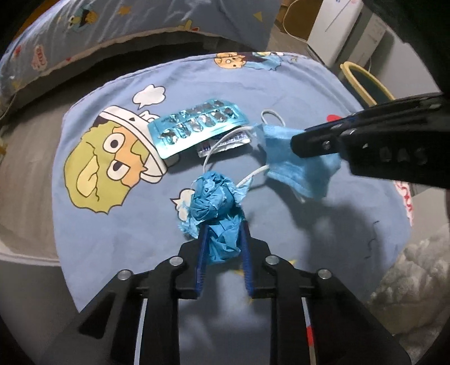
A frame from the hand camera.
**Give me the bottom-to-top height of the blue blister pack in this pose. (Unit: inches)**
0.6

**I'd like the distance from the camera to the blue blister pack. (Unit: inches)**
6.1

